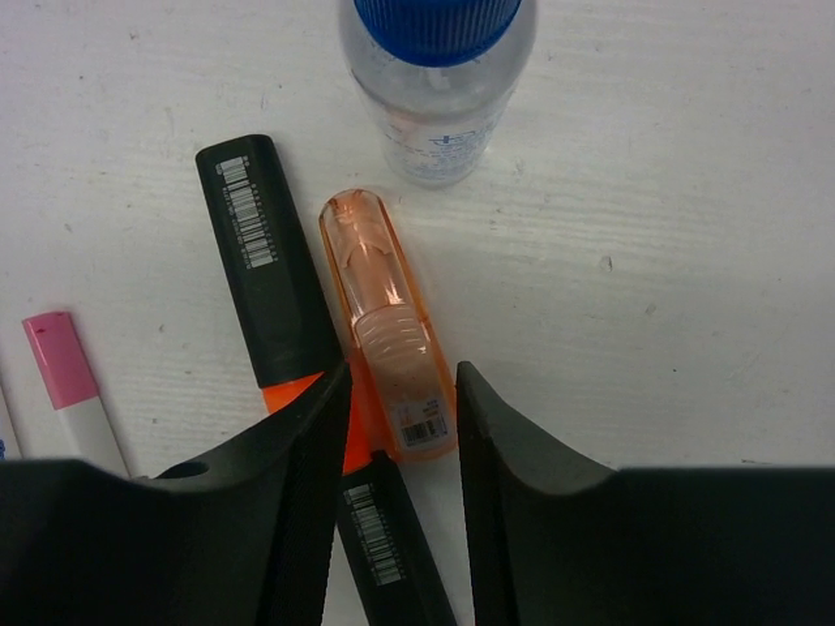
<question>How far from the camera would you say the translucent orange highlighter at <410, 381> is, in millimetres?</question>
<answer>151 millimetres</answer>
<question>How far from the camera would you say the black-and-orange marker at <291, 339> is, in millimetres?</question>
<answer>150 millimetres</answer>
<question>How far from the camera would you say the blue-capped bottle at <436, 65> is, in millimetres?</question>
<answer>71 millimetres</answer>
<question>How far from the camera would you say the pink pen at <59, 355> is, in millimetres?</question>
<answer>159 millimetres</answer>
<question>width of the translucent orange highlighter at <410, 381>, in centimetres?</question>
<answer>2.3 centimetres</answer>
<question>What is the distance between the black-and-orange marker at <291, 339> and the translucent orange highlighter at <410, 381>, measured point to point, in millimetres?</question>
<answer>37 millimetres</answer>
